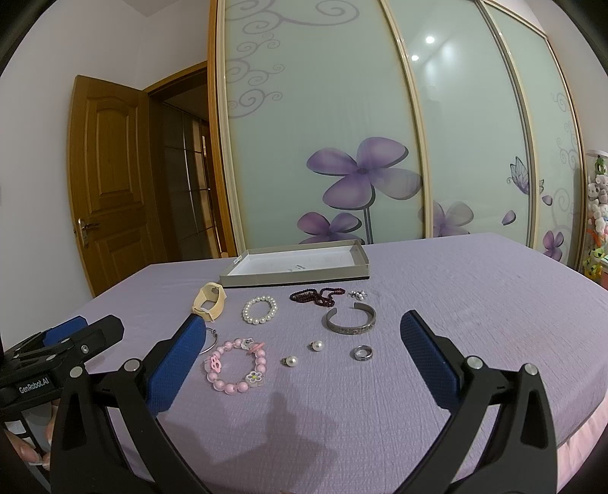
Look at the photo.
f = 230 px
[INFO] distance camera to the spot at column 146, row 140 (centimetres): 149
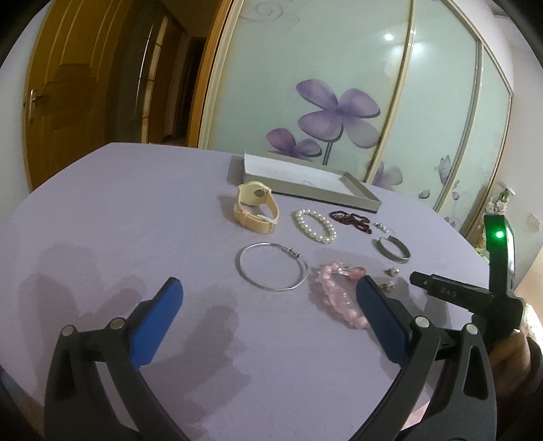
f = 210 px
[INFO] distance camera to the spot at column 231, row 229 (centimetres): 25
